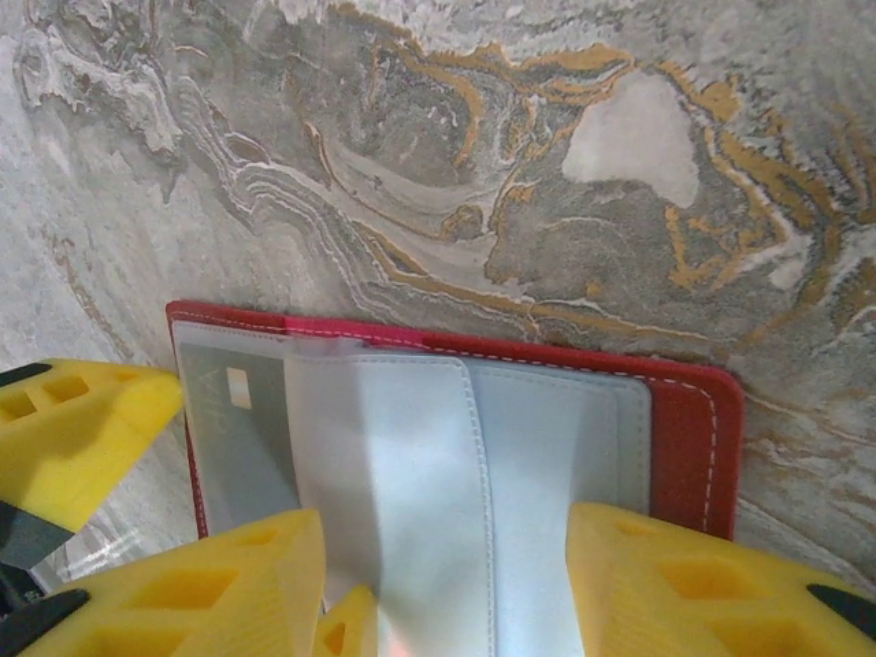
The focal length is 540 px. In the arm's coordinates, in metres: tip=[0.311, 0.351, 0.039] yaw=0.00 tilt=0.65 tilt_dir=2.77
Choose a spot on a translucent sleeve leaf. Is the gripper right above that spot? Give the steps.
Translucent sleeve leaf: at (397, 493)
Where the gripper would land: (496, 488)
Offset right in the picture ≈ -0.024 m
Offset up in the picture ≈ -0.008 m
Picture right, in the arm's axes = (cos(yaw), sin(yaw)) = (cos(0.00), sin(0.00)) = (1.000, 0.000)
Picture up, in the arm's axes = (-sin(yaw), cos(yaw)) = (0.000, 1.000)
Move = offset right · picture right + offset up · picture up = -0.024 · (1.000, 0.000) + (-0.008) · (0.000, 1.000) = (-0.024, -0.008) m
Target = tip + move = (0.311, 0.351) + (-0.024, -0.008) = (0.287, 0.343) m
Length of the move = √((-0.024)² + (-0.008)²) = 0.025 m
Lined up (within 0.02 m)? 0.025 ≥ 0.02, so no
